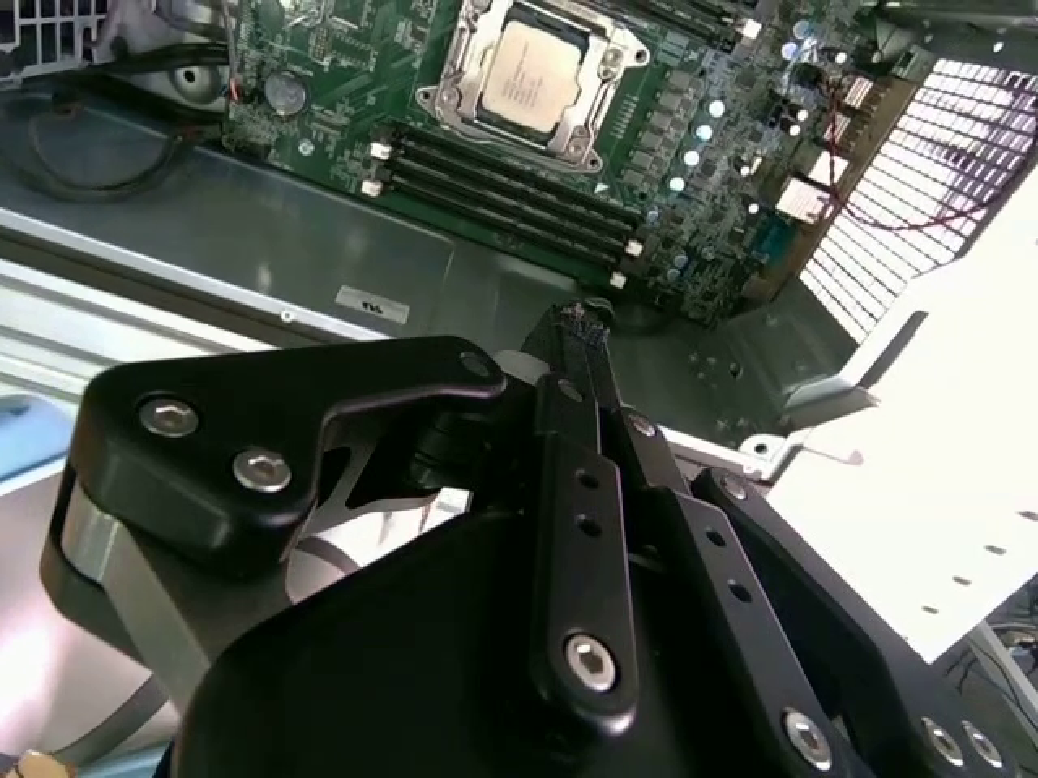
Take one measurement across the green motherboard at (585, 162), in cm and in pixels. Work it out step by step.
Actual span: about 29.7 cm
Edges: (268, 162), (844, 162)
Span in pixels = 844 - 268 = 576 px
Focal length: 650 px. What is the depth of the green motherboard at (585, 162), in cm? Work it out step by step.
Distance = focal length * actual span / span in pixels = 650 * 29.7 / 576 = 33.5 cm
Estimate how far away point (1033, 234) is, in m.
0.205
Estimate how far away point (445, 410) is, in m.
0.108
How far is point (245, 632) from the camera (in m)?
0.063
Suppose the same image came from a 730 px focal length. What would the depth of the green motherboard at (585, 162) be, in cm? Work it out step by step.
Distance = focal length * actual span / span in pixels = 730 * 29.7 / 576 = 37.6 cm
